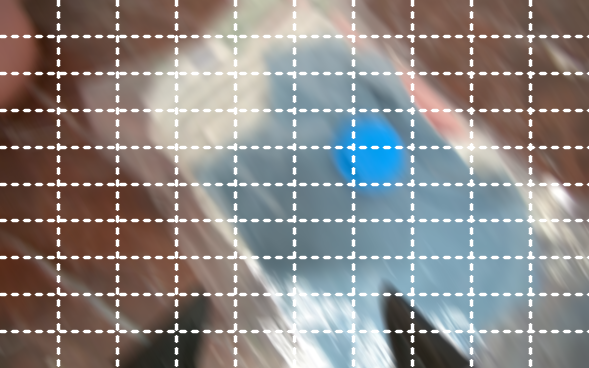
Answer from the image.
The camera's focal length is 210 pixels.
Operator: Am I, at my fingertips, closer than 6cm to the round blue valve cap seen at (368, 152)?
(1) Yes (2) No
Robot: (2)
